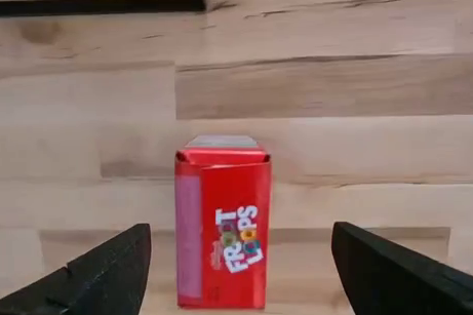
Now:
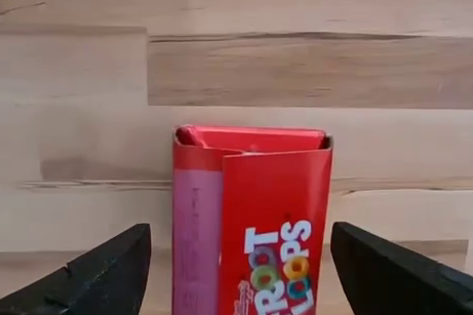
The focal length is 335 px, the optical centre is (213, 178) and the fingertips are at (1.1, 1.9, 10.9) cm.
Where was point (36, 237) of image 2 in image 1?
[97, 218]
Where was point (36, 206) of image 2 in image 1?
[97, 196]
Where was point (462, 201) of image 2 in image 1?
[445, 194]
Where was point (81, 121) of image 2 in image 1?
[128, 134]
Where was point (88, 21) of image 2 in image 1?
[132, 58]
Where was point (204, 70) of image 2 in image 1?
[219, 91]
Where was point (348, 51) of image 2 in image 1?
[338, 71]
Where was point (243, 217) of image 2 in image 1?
[214, 203]
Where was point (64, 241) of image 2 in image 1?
[118, 220]
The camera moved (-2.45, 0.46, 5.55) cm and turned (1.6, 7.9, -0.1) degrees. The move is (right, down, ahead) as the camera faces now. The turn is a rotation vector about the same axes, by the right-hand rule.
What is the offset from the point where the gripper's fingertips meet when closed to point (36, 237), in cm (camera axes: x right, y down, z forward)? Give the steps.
Same point in image 1: (97, 218)
Lens distortion: small
Without the rotation = (97, 218) rotated by (-1.6, -7.9, 0.1) degrees = (42, 230)
Shift in y = 230 − 237 = -7 px, too small to triangulate
Depth by eye ≈ 19.8 cm
Right of the camera = (x − centre x) × depth ÷ focal length = (36 − 213) × 19.8 ÷ 335 = -10.5 cm
Down from the camera = (y − centre y) × depth ÷ focal length = (237 − 178) × 19.8 ÷ 335 = 3.5 cm
From the fingertips = (right, down, depth) − fingertips = (-10.5, 3.5, 19.8) − (1.1, 1.9, 10.9) = (-11.6, 1.6, 8.9) cm
Between the fingers? no
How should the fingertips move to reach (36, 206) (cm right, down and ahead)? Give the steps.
Same point in image 1: (97, 196)
Lens distortion: small
Without the rotation = (97, 196) rotated by (-1.6, -7.9, 0.1) degrees = (42, 207)
Shift in x = 42 − 36 = 6 px, too small to triangulate
Depth by eye ≈ 19.5 cm
Right of the camera = (x − centre x) × depth ÷ focal length = (36 − 213) × 19.5 ÷ 335 = -10.3 cm
Down from the camera = (y − centre y) × depth ÷ focal length = (206 − 178) × 19.5 ÷ 335 = 1.6 cm
From the fingertips = (right, down, depth) − fingertips = (-10.3, 1.6, 19.5) − (1.1, 1.9, 10.9) = (-11.4, -0.3, 8.6) cm
Between the fingers? no
